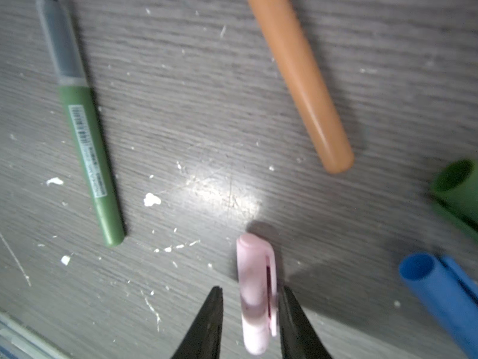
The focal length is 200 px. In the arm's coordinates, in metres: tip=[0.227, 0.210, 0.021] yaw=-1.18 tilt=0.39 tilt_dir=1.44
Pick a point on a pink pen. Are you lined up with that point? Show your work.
Pink pen: at (255, 255)
Spot straight below the gripper: (249, 296)
Error right in the picture ≈ 0.003 m
Error up in the picture ≈ 0.019 m
Picture right, in the arm's axes = (cos(yaw), sin(yaw)) = (cos(-1.18), sin(-1.18)) = (0.381, -0.925)
Picture up, in the arm's axes = (-sin(yaw), cos(yaw)) = (0.925, 0.381)
Move = error right × picture right + error up × picture up = 0.003 × (0.381, -0.925) + 0.019 × (0.925, 0.381) = (0.019, 0.004) m
Goal = tip + move = (0.227, 0.210) + (0.019, 0.004) = (0.246, 0.214) m
Distance to move = √(0.019² + 0.004²) = 0.019 m
Lined up (within 0.02 m)? 0.019 < 0.02, so yes
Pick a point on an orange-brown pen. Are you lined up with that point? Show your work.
Orange-brown pen: at (275, 15)
Spot straight below the gripper: (249, 296)
Error right in the picture ≈ 0.010 m
Error up in the picture ≈ 0.103 m
Picture right, in the arm's axes = (cos(yaw), sin(yaw)) = (cos(-1.18), sin(-1.18)) = (0.381, -0.925)
Picture up, in the arm's axes = (-sin(yaw), cos(yaw)) = (0.925, 0.381)
Move = error right × picture right + error up × picture up = 0.010 × (0.381, -0.925) + 0.103 × (0.925, 0.381) = (0.099, 0.030) m
Goal = tip + move = (0.227, 0.210) + (0.099, 0.030) = (0.326, 0.240) m
Distance to move = √(0.099² + 0.030²) = 0.103 m
Lined up (within 0.02 m)? 0.103 ≥ 0.02, so no
